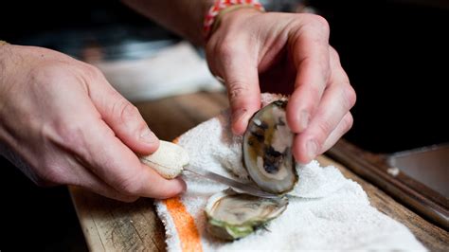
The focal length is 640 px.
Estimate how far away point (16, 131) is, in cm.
49.4
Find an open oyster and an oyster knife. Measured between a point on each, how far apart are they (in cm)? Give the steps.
Open oyster: at (270, 150), depth ~ 49.6 cm
Oyster knife: at (230, 183), depth ~ 51.1 cm
Offset in the image plane ~ 4.1 cm
Depth offset = 51.1 - 49.6 = 1.5 cm
Total distance = sqrt(offset in the image plane**2 + depth offset**2) = sqrt(4.1**2 + 1.5**2) = 4.4 cm
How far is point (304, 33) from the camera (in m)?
0.56
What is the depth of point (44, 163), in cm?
49.6
